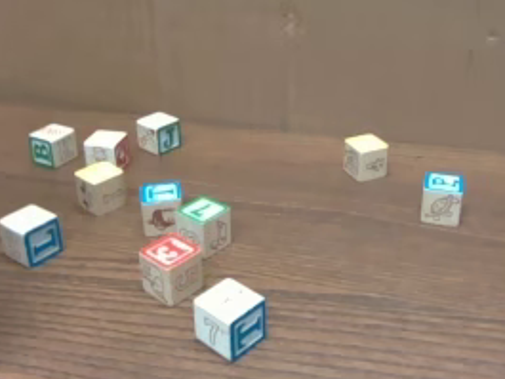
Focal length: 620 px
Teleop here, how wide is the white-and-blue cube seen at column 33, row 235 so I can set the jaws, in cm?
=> Around 4.3 cm
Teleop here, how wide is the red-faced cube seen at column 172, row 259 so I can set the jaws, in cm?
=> Around 3.8 cm
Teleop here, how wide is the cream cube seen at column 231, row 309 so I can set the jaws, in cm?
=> Around 4.6 cm
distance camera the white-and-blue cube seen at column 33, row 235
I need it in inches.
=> Around 17.0 in
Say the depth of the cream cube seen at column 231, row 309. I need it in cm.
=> Around 35.1 cm
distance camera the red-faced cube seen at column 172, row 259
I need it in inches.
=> Around 15.6 in
